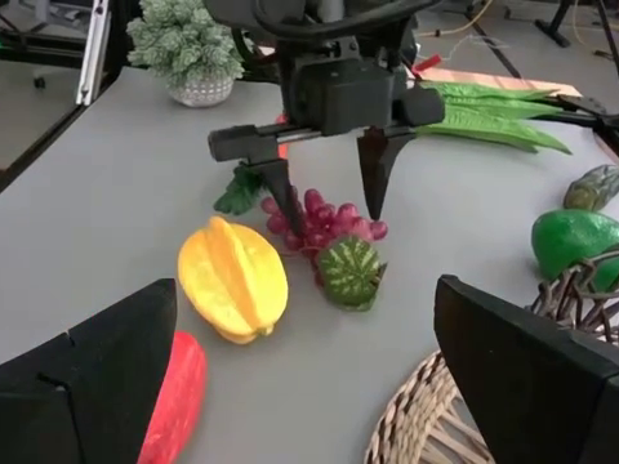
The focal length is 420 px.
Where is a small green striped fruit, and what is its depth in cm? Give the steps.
Location: (353, 272)
Endpoints: (330, 242), (372, 304)
Apparent size = √((372 − 330)² + (304 − 242)²) = 75 px
Actual size ≈ 5.8 cm
Distance from the camera = focal length × actual size ÷ apparent size = 420 × 5.8 ÷ 75 = 32.5 cm
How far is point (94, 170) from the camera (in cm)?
45.1
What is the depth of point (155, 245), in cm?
37.5
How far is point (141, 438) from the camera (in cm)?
8.3
